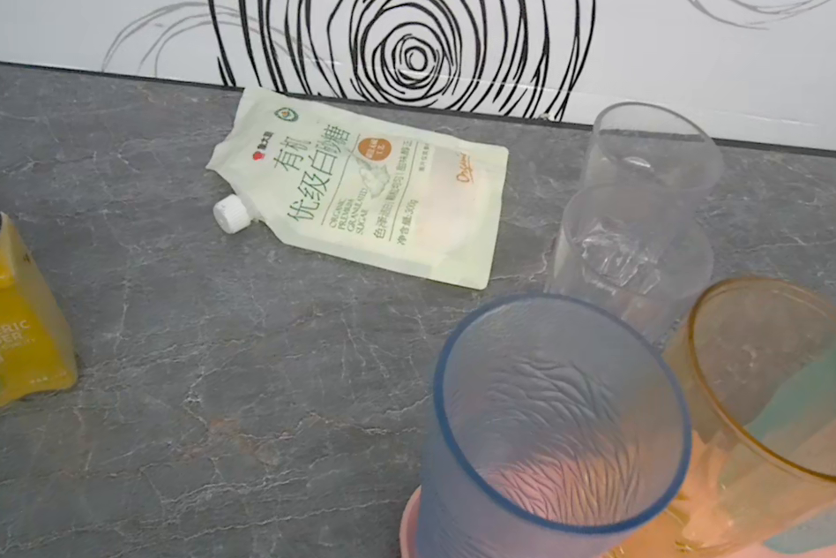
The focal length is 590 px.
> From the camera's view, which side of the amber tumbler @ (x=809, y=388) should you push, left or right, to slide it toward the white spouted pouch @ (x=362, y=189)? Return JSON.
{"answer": "right"}
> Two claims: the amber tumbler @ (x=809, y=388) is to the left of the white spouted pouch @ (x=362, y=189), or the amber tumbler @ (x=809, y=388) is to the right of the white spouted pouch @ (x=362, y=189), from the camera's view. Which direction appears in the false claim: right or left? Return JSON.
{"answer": "left"}
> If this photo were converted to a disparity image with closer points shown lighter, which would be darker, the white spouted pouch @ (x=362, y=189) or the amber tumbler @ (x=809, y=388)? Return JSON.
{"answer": "the white spouted pouch"}
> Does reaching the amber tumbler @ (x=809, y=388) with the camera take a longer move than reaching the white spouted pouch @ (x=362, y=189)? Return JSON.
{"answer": "no"}
